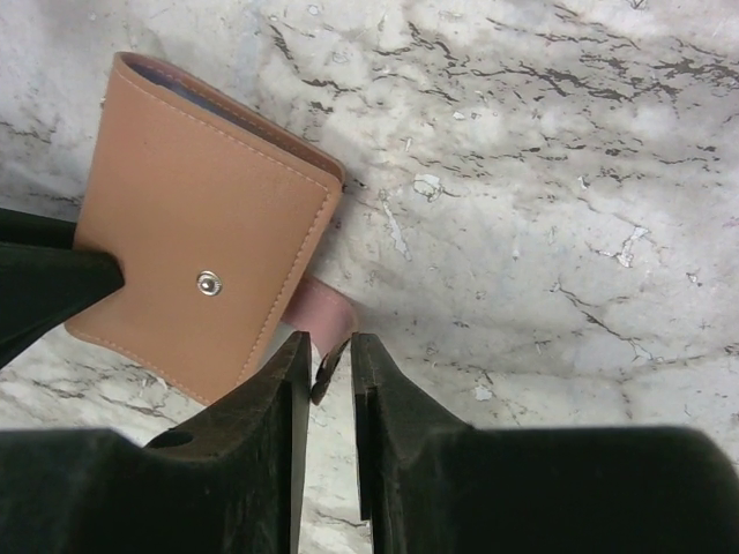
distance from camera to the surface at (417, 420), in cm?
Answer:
Approx. 8.2 cm.
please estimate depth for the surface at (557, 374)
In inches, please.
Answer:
Approx. 6.3 in.
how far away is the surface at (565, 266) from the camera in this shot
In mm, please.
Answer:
Approx. 147 mm.
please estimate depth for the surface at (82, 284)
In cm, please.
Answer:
Approx. 16.0 cm.
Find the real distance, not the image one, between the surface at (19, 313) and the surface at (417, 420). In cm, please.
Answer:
Approx. 13.5 cm.
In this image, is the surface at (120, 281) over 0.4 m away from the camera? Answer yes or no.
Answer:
No.
